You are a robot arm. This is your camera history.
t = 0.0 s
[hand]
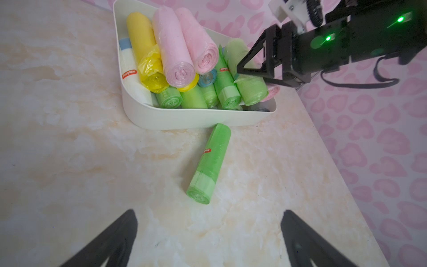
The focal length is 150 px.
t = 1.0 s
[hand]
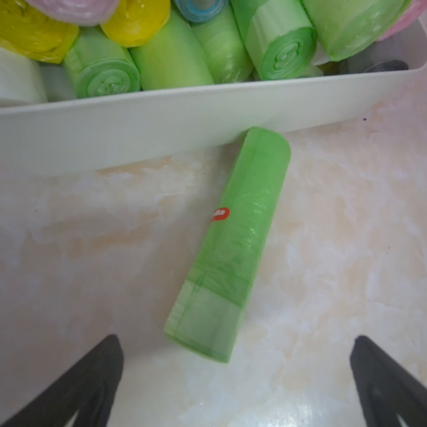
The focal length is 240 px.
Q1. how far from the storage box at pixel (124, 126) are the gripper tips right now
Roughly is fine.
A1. 11cm

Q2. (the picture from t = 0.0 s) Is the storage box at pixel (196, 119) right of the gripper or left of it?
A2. left

